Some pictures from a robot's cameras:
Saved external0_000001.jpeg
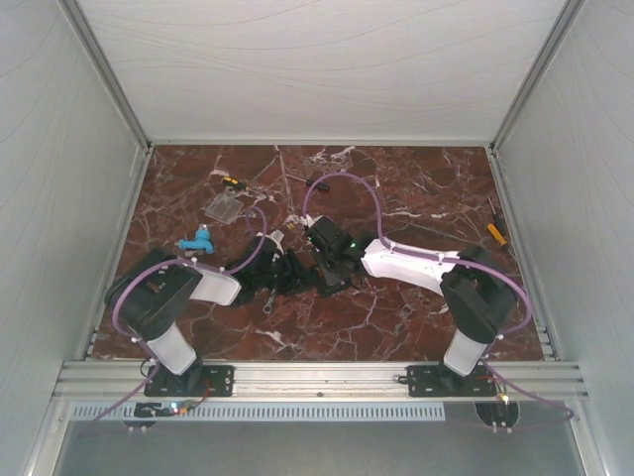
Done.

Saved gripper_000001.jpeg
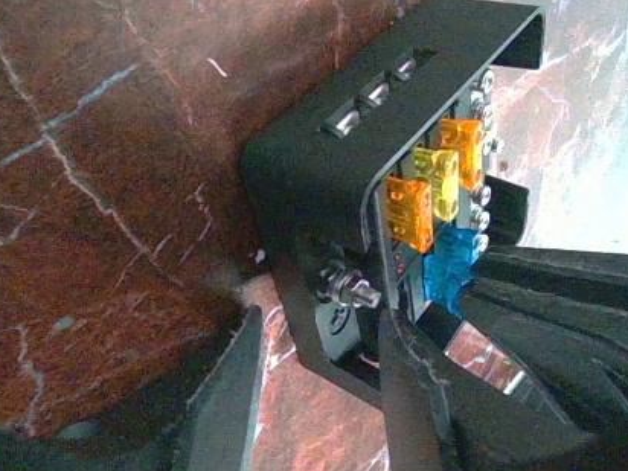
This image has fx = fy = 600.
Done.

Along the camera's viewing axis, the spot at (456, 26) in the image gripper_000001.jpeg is 14.7 centimetres out.
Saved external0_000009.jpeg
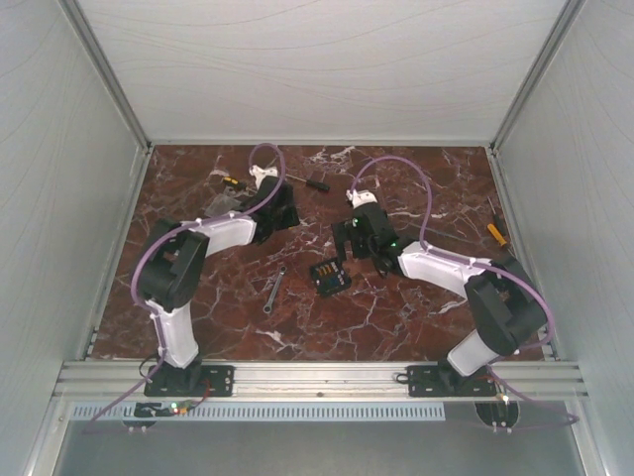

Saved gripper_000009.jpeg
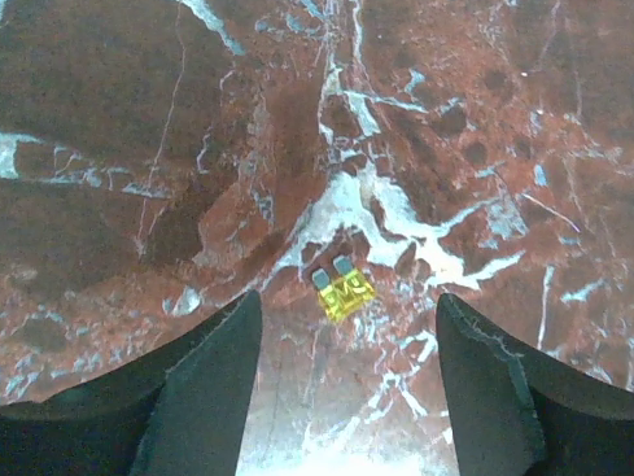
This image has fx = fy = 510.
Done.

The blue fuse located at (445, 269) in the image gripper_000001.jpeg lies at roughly 16.3 centimetres from the camera.
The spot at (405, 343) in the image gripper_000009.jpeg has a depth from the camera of 18.9 centimetres.
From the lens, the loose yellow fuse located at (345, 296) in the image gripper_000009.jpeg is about 18.2 centimetres away.
